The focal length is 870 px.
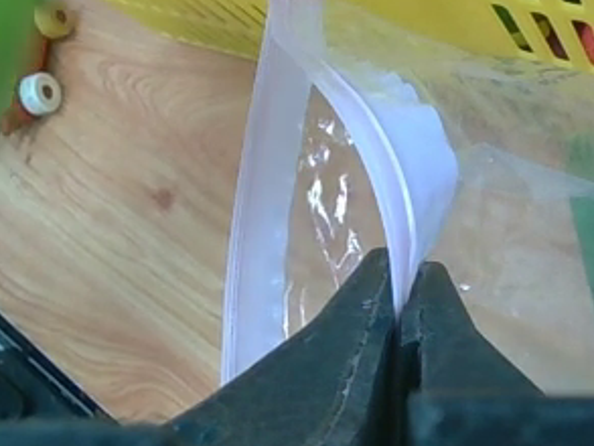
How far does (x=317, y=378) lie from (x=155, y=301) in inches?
17.29

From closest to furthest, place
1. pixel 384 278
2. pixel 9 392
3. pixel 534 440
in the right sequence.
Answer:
pixel 534 440 < pixel 384 278 < pixel 9 392

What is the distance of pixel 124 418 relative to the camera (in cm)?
50.6

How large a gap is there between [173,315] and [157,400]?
0.155ft

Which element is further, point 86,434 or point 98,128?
point 98,128

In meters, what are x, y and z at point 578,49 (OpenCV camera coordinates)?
(0.097, -0.060, 0.287)

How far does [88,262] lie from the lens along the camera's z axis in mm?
562

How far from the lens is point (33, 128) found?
23.76 inches

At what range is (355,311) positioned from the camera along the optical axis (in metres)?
0.118

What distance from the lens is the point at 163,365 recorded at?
1.654 ft

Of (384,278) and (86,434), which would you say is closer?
(86,434)

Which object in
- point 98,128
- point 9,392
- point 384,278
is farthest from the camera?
point 98,128

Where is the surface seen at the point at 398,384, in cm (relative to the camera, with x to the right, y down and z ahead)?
(1.3, 2.0, 10.8)

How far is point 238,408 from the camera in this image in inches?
3.40

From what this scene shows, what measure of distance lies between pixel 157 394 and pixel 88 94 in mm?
228

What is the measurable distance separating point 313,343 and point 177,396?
1.312ft

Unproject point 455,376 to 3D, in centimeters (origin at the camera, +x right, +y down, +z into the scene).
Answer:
(1.7, 1.6, 9.2)

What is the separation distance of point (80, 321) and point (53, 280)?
3.9cm

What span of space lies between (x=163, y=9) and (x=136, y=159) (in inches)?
4.53

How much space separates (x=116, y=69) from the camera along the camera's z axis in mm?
616

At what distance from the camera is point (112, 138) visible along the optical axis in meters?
0.592

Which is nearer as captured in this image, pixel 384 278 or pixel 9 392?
pixel 384 278

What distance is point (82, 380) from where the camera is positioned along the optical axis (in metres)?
0.530
